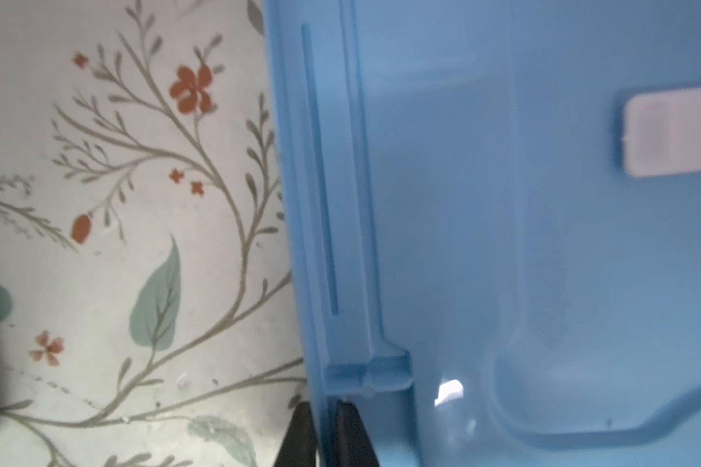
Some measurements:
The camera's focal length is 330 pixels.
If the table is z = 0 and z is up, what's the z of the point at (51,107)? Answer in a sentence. It's 0.0 inches up.
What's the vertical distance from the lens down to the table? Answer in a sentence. The camera is at 3.7 inches.
